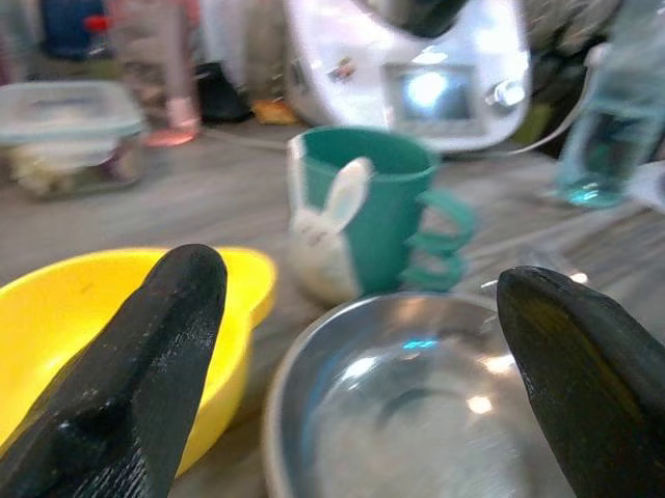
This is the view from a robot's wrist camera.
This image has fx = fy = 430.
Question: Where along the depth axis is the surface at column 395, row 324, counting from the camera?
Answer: I'd estimate 8.6 inches.

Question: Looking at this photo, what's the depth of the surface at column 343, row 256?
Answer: 8.5 inches or so.

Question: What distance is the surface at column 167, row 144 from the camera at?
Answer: The camera is 16.4 inches from the surface at column 167, row 144.

